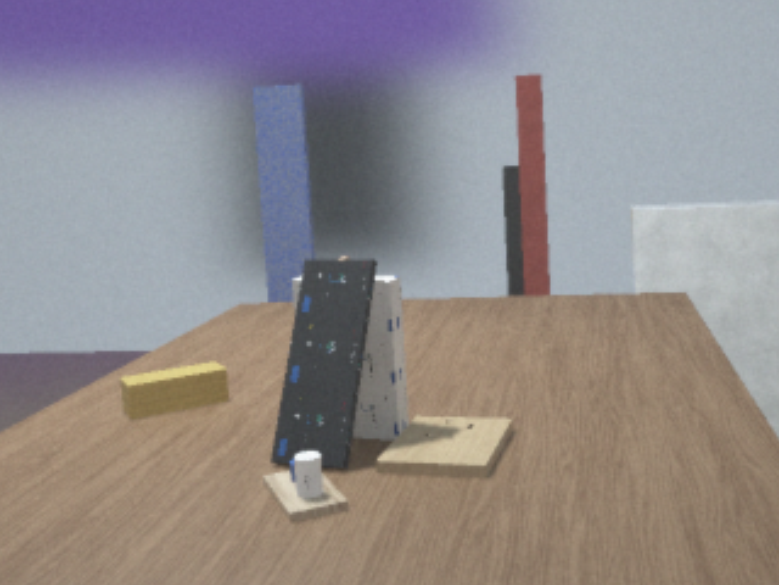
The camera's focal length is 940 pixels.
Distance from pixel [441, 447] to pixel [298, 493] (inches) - 7 inches
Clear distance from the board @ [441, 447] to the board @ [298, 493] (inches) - 2 inches
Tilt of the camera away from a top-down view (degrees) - 80°
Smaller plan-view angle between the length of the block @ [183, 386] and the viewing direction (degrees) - 64°
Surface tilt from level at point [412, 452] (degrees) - 2°
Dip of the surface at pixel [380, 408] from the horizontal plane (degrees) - 90°
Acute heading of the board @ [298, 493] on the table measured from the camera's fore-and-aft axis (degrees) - 20°
